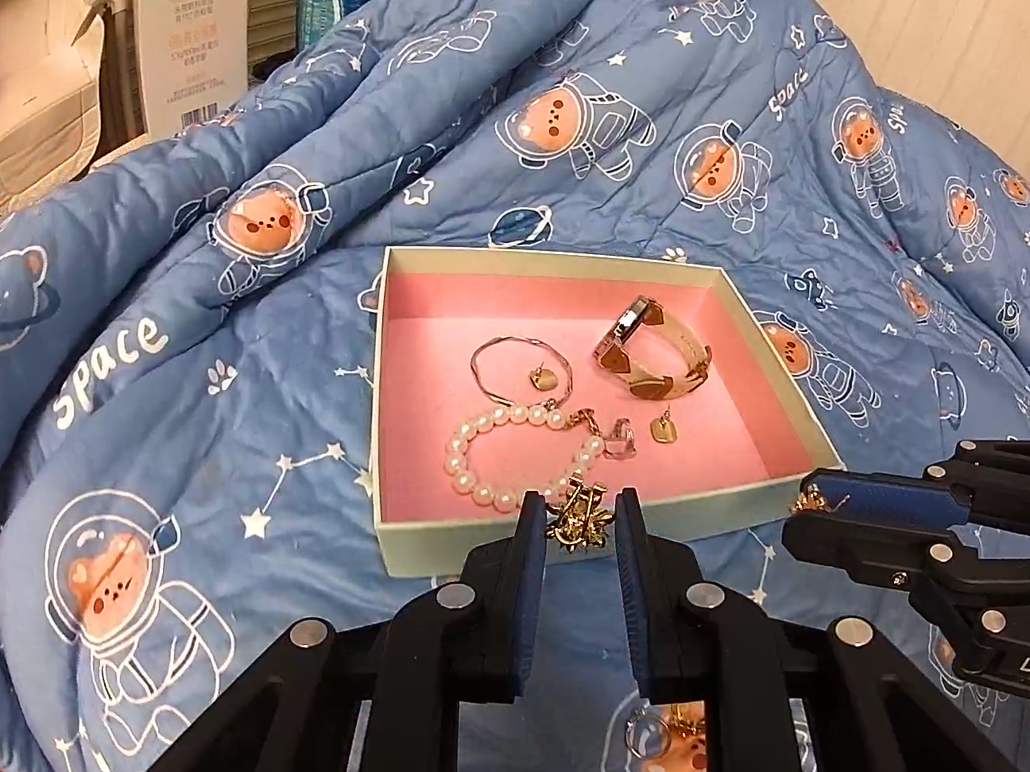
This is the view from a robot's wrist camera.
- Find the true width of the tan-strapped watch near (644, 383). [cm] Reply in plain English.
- From the image, the width of the tan-strapped watch near (644, 383) is estimated at 5.8 centimetres.
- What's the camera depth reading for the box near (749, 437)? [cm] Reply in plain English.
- Along the camera's viewing axis, the box near (749, 437) is 26.7 centimetres out.
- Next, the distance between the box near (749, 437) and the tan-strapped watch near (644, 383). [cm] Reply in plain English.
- In the real scene, the box near (749, 437) and the tan-strapped watch near (644, 383) are separated by 7.3 centimetres, point to point.
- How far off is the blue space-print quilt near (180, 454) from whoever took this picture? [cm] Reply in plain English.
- The distance between the lens and the blue space-print quilt near (180, 454) is 15.3 centimetres.
